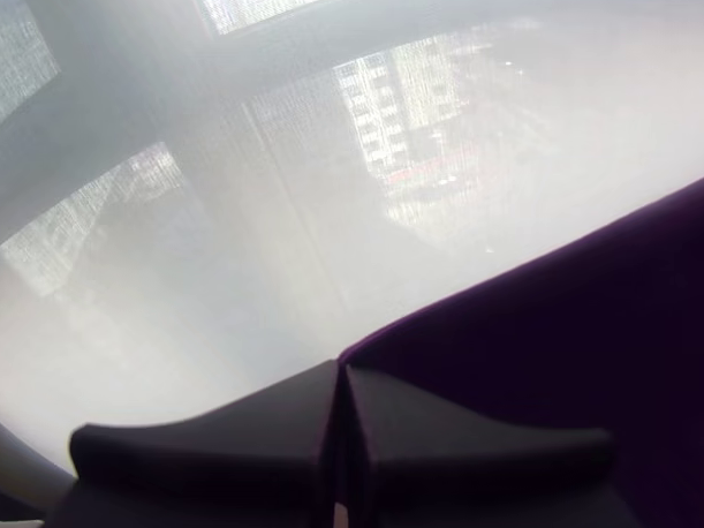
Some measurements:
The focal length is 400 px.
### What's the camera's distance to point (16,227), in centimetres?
~27.3 centimetres

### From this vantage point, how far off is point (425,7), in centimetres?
~25.9 centimetres

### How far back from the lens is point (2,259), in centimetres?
~28.4 centimetres

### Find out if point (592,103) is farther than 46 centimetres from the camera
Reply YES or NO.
NO

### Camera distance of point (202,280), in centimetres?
~36.1 centimetres

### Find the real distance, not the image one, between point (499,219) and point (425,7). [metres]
~0.232 metres

